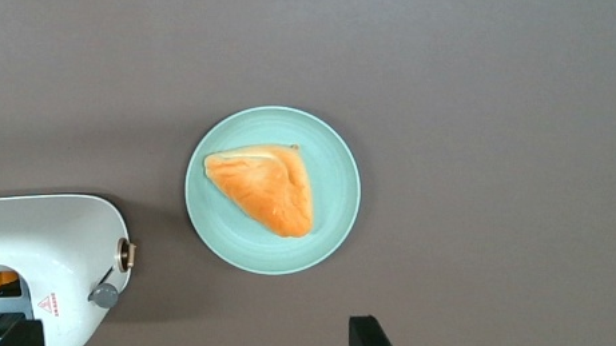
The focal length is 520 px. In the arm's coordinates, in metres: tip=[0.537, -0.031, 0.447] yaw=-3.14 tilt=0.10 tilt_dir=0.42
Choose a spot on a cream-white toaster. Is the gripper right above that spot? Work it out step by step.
Cream-white toaster: pixel (2, 251)
Spot straight below the gripper: (262, 118)
Gap right in the image ≈ -0.238 m
Gap up in the image ≈ -0.104 m
Image right, in the arm's axes = (cos(yaw), sin(yaw)) = (cos(-3.14), sin(-3.14)) = (-1.000, -0.002)
Image up, in the arm's axes = (-sin(yaw), cos(yaw)) = (0.002, -1.000)
Move = gap right * image right + gap up * image up = -0.238 * (-1.000, -0.002) + (-0.104) * (0.002, -1.000) = (0.238, 0.104) m
Target = tip + move = (0.537, -0.031) + (0.238, 0.104) = (0.775, 0.073) m
Distance to move = sqrt(0.238^2 + 0.104^2) = 0.260 m
Lined up (within 0.02 m)? 0.260 >= 0.02, so no
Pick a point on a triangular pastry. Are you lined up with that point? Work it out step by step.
Triangular pastry: pixel (263, 189)
Spot straight below the gripper: (262, 118)
Gap right in the image ≈ 0.002 m
Gap up in the image ≈ -0.073 m
Image right, in the arm's axes = (cos(yaw), sin(yaw)) = (cos(-3.14), sin(-3.14)) = (-1.000, -0.002)
Image up, in the arm's axes = (-sin(yaw), cos(yaw)) = (0.002, -1.000)
Move = gap right * image right + gap up * image up = 0.002 * (-1.000, -0.002) + (-0.073) * (0.002, -1.000) = (-0.002, 0.073) m
Target = tip + move = (0.537, -0.031) + (-0.002, 0.073) = (0.535, 0.042) m
Distance to move = sqrt((-0.002)^2 + 0.073^2) = 0.073 m
Lined up (within 0.02 m)? 0.073 >= 0.02, so no
